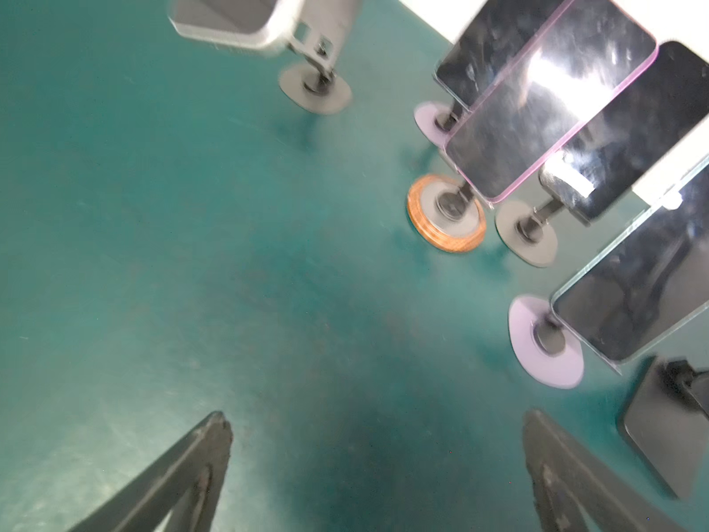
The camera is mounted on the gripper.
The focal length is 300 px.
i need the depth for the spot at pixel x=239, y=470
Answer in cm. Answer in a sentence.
The range from the camera to the spot at pixel x=239, y=470 is 18.9 centimeters.
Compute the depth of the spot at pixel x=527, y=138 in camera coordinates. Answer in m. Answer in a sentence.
The camera is separated from the spot at pixel x=527, y=138 by 0.230 meters.
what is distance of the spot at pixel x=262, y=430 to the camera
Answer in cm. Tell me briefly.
The spot at pixel x=262, y=430 sits 20.0 centimeters from the camera.
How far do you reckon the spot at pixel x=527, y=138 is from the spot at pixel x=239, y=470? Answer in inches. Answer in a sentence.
The estimated distance from the spot at pixel x=239, y=470 to the spot at pixel x=527, y=138 is 11.8 inches.
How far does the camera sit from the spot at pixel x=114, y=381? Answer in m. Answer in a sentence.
Seen from the camera, the spot at pixel x=114, y=381 lies at a depth of 0.194 meters.
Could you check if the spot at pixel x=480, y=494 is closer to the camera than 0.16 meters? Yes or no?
no
